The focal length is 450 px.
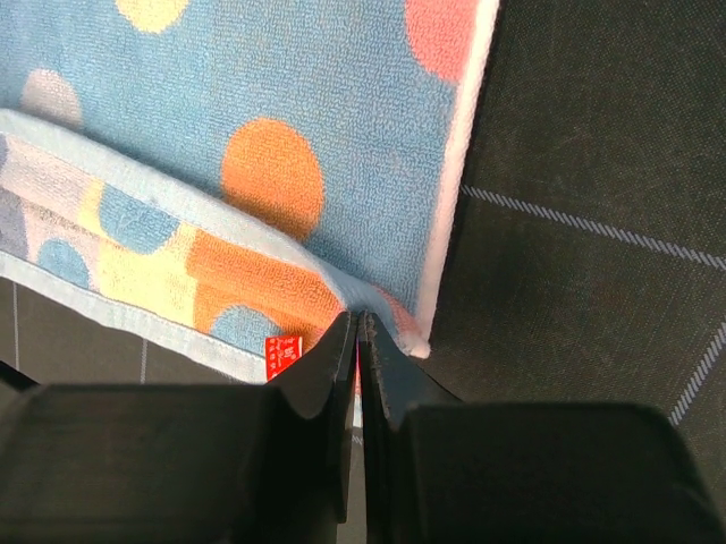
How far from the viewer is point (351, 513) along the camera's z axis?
19.2cm

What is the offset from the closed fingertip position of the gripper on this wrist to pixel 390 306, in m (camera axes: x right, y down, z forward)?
(0.012, -0.006, 0.002)

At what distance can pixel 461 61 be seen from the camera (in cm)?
12.6

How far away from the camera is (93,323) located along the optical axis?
9.30 inches

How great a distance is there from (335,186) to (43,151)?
147 mm

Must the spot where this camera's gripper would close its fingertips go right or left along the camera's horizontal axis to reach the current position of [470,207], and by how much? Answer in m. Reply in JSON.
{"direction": "right", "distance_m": 0.037}

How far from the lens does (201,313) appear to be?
19.7 cm

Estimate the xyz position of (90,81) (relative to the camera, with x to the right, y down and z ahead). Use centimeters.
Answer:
(-11.6, -8.1, 18.6)

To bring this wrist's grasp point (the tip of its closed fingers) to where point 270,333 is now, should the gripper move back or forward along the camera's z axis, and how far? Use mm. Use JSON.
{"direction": "forward", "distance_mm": 34}

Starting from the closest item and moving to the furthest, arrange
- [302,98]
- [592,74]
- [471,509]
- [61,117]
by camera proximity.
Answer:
1. [471,509]
2. [592,74]
3. [302,98]
4. [61,117]

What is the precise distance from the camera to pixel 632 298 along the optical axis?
0.427 ft

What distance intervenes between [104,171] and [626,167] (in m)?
0.19

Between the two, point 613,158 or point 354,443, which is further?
point 354,443

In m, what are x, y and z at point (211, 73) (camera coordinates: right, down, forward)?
(-0.056, -0.072, 0.161)

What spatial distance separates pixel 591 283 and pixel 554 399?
1.61 inches

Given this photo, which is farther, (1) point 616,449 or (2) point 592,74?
(2) point 592,74

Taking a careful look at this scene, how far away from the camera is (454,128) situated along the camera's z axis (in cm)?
13.2

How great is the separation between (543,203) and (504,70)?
0.04 m

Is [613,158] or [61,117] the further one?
[61,117]

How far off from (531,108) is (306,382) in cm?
10.2

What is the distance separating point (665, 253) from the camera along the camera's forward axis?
0.12 m

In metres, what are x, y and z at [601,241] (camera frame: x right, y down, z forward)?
(0.070, -0.009, 0.130)

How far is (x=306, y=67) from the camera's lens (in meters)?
0.14

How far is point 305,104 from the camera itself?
0.485ft

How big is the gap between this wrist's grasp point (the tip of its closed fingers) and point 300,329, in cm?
3.5

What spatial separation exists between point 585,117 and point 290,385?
10.9cm

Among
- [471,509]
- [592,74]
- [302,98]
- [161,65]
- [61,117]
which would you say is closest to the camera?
[471,509]
